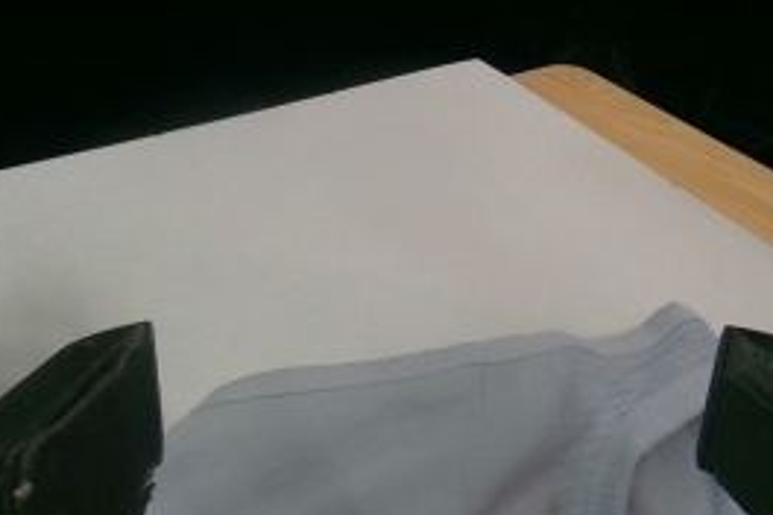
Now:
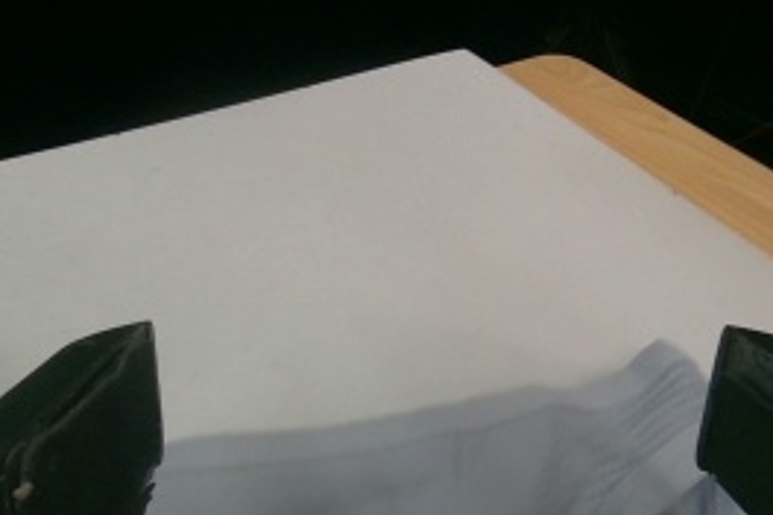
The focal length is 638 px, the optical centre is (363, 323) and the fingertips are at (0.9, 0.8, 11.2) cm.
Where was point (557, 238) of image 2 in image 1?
[567, 222]
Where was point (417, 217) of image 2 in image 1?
[436, 205]
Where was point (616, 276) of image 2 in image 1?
[622, 254]
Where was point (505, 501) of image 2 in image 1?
[525, 426]
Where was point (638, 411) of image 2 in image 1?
[650, 358]
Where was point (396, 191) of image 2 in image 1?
[416, 183]
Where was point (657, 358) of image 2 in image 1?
[669, 316]
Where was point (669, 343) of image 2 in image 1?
[680, 305]
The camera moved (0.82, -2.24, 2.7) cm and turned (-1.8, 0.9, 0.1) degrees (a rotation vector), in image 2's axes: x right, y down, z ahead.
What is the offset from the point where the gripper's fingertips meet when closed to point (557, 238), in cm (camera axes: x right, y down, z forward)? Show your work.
Same point in image 1: (567, 222)
Lens distortion: small
Without the rotation = (567, 222) rotated by (1.8, -0.9, -0.1) degrees = (557, 202)
Shift in y = 202 − 238 = -36 px
Pixels from centre = 202 − 323 = -121 px
Depth = (focal length × move down − pixels from centre × move ahead) ÷ shift = (638 × (-2.24) − (-121) × 2.7) ÷ (-36) = (-1429.12 − (-326.7)) ÷ (-36) = -1102.42 ÷ (-36) = 30.6 cm
Right of the camera = (x − centre x) × depth ÷ focal length = (557 − 363) × 30.6 ÷ 638 = 9.3 cm
Down from the camera = (y − centre y) × depth ÷ focal length = (238 − 323) × 30.6 ÷ 638 = -4.1 cm
Offset = (right, down, depth) − fingertips = (9.3, -4.1, 30.6) − (0.9, 0.8, 11.2) = (8.4, -4.9, 19.4) cm
Would the fingertips close on that exact spot? no
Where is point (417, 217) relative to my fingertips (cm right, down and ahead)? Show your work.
Same point in image 1: (436, 205)
Lens distortion: small
Without the rotation = (436, 205) rotated by (1.8, -0.9, -0.1) degrees = (426, 184)
Shift in y = 184 − 217 = -33 px
Pixels from centre = 184 − 323 = -139 px
Depth = (focal length × move down − pixels from centre × move ahead) ÷ shift = (638 × (-2.24) − (-139) × 2.7) ÷ (-33) = (-1429.12 − (-375.3)) ÷ (-33) = -1053.82 ÷ (-33) = 31.9 cm
Right of the camera = (x − centre x) × depth ÷ focal length = (417 − 363) × 31.9 ÷ 638 = 2.7 cm
Down from the camera = (y − centre y) × depth ÷ focal length = (217 − 323) × 31.9 ÷ 638 = -5.3 cm
Offset = (right, down, depth) − fingertips = (2.7, -5.3, 31.9) − (0.9, 0.8, 11.2) = (1.8, -6.1, 20.7) cm
Would the fingertips close on that exact spot? no
